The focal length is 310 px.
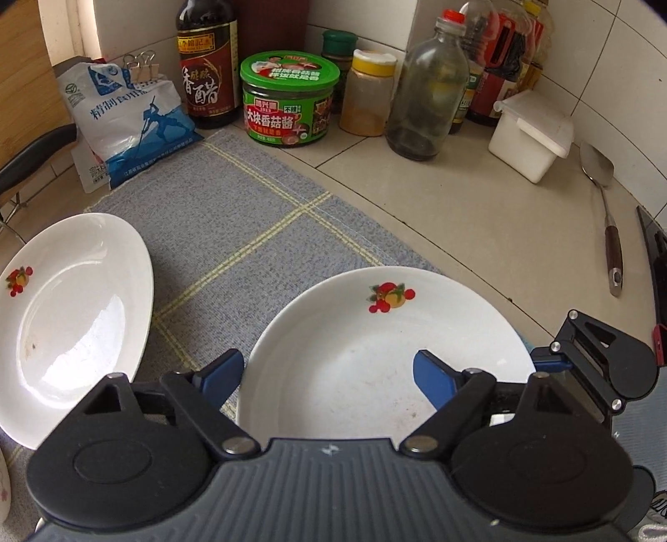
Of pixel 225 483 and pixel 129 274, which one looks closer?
pixel 225 483

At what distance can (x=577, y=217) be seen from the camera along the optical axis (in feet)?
1.077

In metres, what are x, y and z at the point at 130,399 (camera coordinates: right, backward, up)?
(-0.059, -0.073, -0.035)

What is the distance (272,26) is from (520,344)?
396 mm

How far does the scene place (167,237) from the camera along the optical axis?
22.7 cm

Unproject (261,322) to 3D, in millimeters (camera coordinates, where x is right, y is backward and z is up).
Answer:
(-45, -199, -28)

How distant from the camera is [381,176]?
0.967 ft

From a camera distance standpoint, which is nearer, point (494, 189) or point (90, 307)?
point (90, 307)

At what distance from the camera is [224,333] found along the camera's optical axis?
0.629 feet

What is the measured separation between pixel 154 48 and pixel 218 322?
35.7cm

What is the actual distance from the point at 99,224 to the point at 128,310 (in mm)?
78

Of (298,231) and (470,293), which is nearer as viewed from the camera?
(470,293)

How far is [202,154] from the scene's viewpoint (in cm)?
28.6

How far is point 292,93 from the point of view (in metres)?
0.252

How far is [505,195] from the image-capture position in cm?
31.5

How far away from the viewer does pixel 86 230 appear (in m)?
0.191

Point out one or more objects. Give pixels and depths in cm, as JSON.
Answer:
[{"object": "dark brown bottle", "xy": [206, 63], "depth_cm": 24.4}, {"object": "big plate", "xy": [375, 359], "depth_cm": 18.8}, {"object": "jar", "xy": [290, 104], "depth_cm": 26.1}]

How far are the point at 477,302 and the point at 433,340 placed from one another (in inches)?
1.50
